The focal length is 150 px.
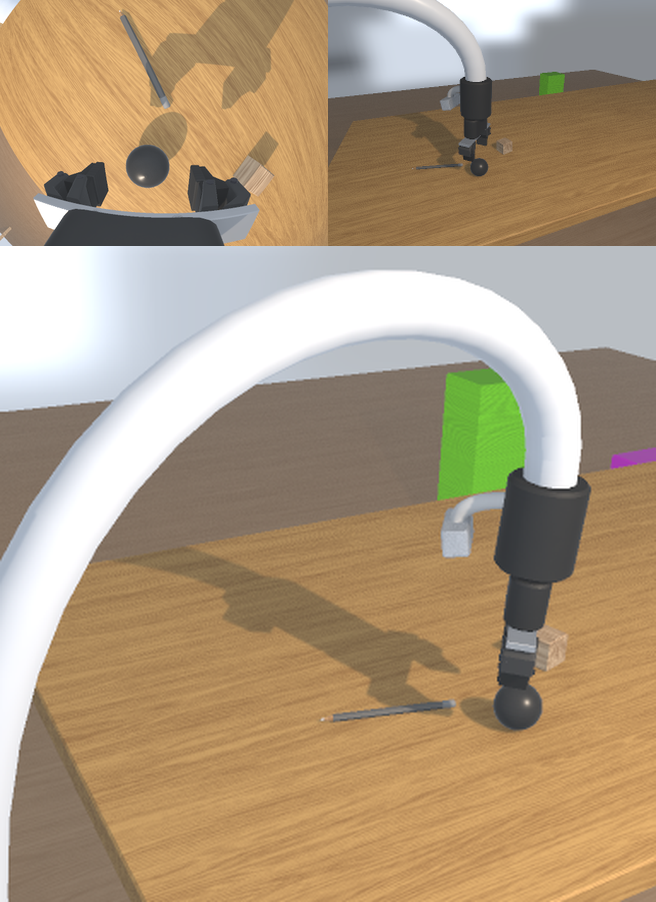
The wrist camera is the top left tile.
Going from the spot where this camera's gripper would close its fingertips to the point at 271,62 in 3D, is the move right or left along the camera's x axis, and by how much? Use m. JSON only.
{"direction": "right", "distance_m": 0.150}

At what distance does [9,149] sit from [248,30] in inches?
81.17

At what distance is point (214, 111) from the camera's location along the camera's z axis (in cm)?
16.1

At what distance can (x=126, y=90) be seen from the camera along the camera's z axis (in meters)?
0.156

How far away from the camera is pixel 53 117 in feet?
0.520

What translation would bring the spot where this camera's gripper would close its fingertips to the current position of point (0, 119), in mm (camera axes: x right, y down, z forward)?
(-263, -47, 51)

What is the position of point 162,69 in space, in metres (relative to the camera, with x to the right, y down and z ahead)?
(-0.001, -0.056, 0.154)

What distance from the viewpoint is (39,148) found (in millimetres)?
164

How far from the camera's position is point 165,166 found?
5.29 inches

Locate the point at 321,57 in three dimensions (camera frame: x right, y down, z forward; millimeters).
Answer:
(274, -115, 150)

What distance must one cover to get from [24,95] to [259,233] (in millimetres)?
449

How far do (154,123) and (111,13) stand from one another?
0.459ft

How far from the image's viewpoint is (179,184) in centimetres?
17.3

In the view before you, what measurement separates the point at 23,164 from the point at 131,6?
27.6cm

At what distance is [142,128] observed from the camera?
0.534 ft

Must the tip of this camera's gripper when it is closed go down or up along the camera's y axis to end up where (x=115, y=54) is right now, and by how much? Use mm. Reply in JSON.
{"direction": "up", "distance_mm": 115}

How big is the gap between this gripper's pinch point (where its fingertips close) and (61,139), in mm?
130

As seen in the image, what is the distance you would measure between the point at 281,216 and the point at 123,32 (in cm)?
38.6

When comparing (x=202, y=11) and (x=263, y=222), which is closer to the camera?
(x=202, y=11)

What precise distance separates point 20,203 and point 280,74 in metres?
2.526

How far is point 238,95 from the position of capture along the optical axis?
15.9 cm

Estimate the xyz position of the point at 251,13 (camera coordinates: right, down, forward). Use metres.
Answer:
(0.114, -0.142, 0.143)

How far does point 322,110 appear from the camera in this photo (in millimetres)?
164
